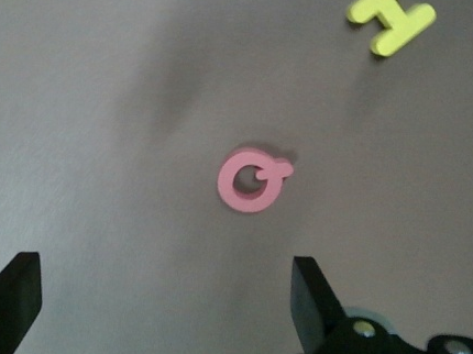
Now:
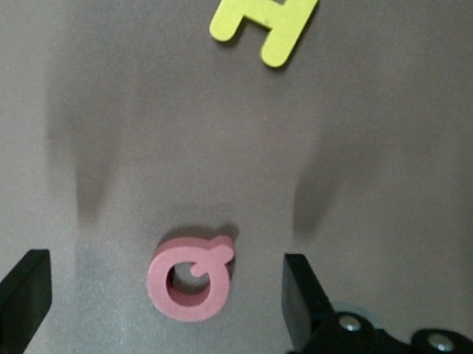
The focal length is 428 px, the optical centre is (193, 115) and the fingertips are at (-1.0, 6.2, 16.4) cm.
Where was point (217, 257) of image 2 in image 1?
[279, 170]
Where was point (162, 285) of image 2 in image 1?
[231, 177]
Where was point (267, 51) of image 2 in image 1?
[380, 42]
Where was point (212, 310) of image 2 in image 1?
[259, 207]
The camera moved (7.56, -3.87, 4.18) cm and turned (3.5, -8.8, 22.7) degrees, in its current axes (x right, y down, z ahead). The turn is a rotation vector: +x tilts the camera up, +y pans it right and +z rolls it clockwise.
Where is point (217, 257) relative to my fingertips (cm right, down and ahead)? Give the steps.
In image 1: (279, 170)
Lens distortion: small
Corrected for the turn = (279, 170) rotated by (-3.5, 8.8, -22.7) degrees = (370, 146)
Shift in x = 370 − 217 = 153 px
Pixels from centre = 370 − 193 = 177 px
Depth = (focal length × move right − pixels from centre × move ahead) / shift = (428 × 7.56 − 177 × 4.18) / 153 = (3235.68 − 739.86) / 153 = 2495.82 / 153 = 16.3 cm
Right of the camera = (x − centre x) × depth / focal length = (217 − 193) × 16.3 / 428 = 0.9 cm
Down from the camera = (y − centre y) × depth / focal length = (257 − 115) × 16.3 / 428 = 5.4 cm
Offset = (right, down, depth) − fingertips = (0.9, 5.4, 16.3) − (-1.0, 6.2, 16.4) = (1.9, -0.8, -0.1) cm
Between the fingers? yes
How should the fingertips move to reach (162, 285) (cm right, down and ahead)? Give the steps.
In image 1: (231, 177)
Lens distortion: small
Corrected for the turn = (231, 177) rotated by (-3.5, 8.8, -22.7) degrees = (325, 172)
Shift in x = 325 − 162 = 163 px
Pixels from centre = 325 − 193 = 132 px
Depth = (focal length × move right − pixels from centre × move ahead) / shift = (428 × 7.56 − 132 × 4.18) / 163 = (3235.68 − 551.76) / 163 = 2683.92 / 163 = 16.5 cm
Right of the camera = (x − centre x) × depth / focal length = (162 − 193) × 16.5 / 428 = -1.2 cm
Down from the camera = (y − centre y) × depth / focal length = (285 − 115) × 16.5 / 428 = 6.6 cm
Offset = (right, down, depth) − fingertips = (-1.2, 6.6, 16.5) − (-1.0, 6.2, 16.4) = (-0.2, 0.4, 0.1) cm
Between the fingers? yes
